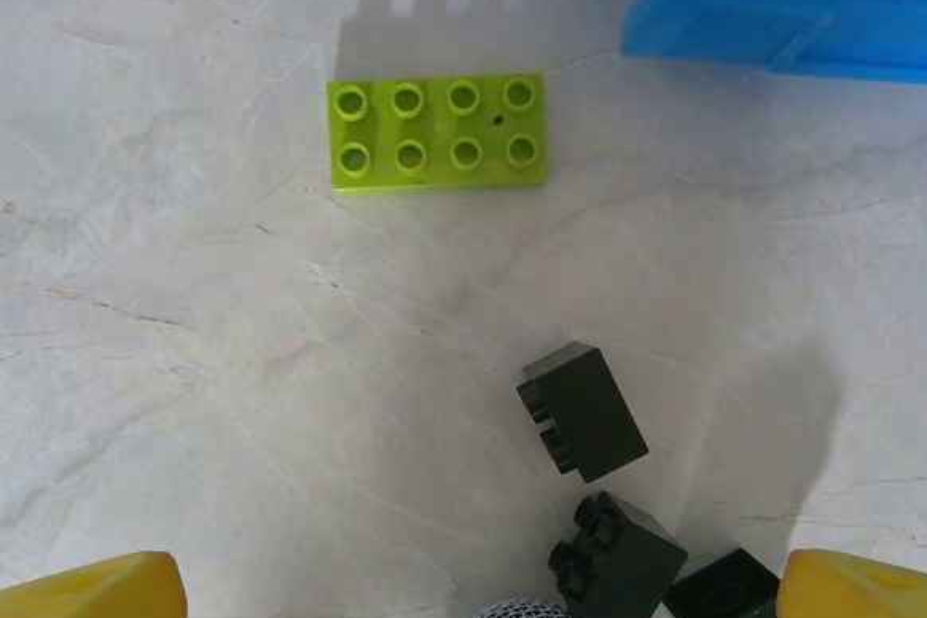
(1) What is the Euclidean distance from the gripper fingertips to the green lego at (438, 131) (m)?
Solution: The fingertips are 0.13 m from the green lego at (438, 131).
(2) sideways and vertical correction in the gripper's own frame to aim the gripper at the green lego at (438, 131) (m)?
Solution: To line the gripper up with the green lego at (438, 131) in its own frame, it should move 0.01 m left and 0.05 m up.
